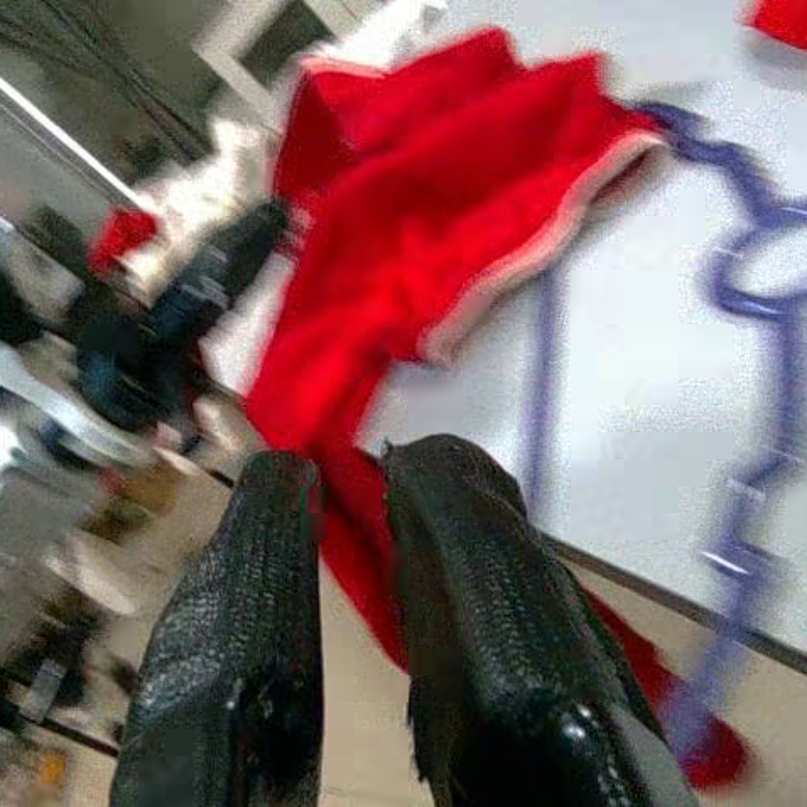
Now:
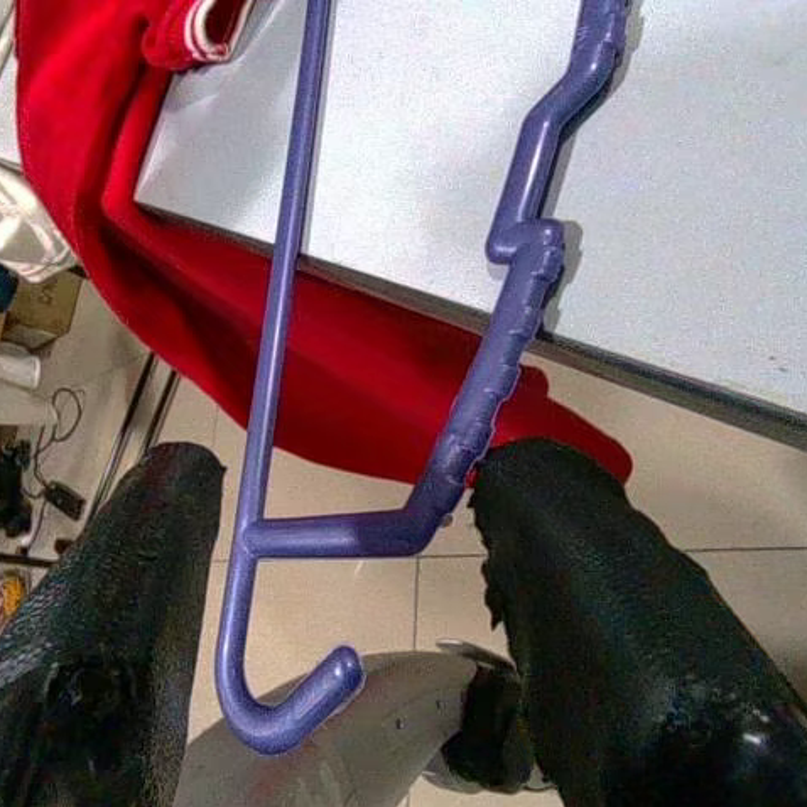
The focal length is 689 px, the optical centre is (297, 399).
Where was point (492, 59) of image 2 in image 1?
[678, 400]
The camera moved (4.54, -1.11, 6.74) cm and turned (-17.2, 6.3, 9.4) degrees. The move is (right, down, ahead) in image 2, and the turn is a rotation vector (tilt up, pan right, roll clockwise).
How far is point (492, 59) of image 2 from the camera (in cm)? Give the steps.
Same point in image 1: (678, 400)
Lens distortion: small
With the camera's turn undone = (678, 400) rotated by (17.2, -6.3, -9.4) degrees = (581, 135)
Disparity in x = 581 − 492 = 89 px
Pixels from centre = 581 − 297 = 284 px
Depth = (focal length × move right − pixels from centre × move ahead) ÷ disparity = (689 × 4.54 − 284 × 6.74) ÷ 89 = (3128.06 − 1914.16) ÷ 89 = 1213.9 ÷ 89 = 13.6 cm
